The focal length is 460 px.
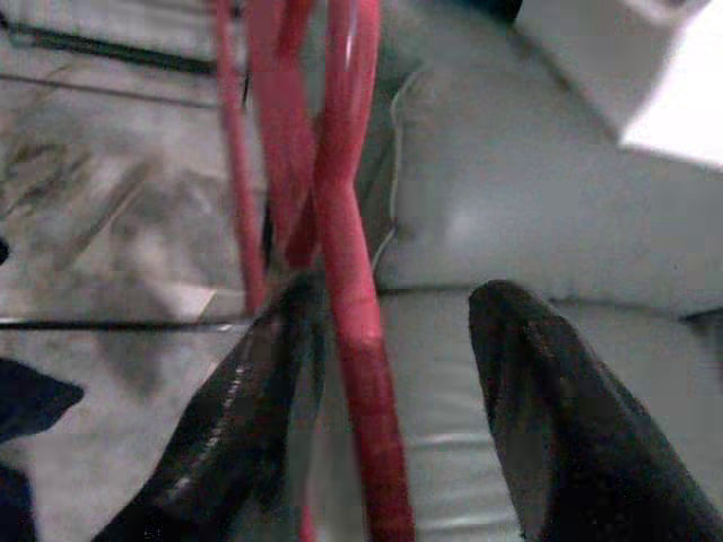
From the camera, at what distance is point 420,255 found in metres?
0.44

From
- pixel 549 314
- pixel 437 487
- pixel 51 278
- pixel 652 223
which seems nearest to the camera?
pixel 549 314

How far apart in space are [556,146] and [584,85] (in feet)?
0.41

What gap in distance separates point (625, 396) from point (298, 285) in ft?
0.21

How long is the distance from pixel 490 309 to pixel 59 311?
0.85 metres

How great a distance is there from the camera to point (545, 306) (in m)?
0.08

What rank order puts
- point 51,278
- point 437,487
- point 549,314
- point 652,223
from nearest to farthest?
point 549,314 → point 437,487 → point 652,223 → point 51,278

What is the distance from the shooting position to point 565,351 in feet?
0.23

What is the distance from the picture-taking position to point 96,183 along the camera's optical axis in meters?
0.88

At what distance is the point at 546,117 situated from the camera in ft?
1.56

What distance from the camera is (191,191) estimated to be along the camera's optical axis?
0.94 m

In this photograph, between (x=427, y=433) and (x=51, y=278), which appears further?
(x=51, y=278)

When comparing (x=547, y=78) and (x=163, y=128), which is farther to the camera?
(x=163, y=128)

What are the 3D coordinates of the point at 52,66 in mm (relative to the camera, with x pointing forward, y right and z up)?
(966, -657, 426)

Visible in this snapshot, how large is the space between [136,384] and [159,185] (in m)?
0.40

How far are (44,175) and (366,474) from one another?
0.99 meters

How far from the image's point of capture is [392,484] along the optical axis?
0.275ft

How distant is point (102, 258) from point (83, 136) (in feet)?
0.93

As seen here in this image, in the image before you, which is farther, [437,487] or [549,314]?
[437,487]

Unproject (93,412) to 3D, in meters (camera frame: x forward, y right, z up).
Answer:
(0.695, -0.411, -0.225)

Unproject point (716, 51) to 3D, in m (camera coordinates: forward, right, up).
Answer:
(0.399, 0.312, 0.188)

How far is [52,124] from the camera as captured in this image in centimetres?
90.5

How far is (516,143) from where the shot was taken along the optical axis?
44.6cm
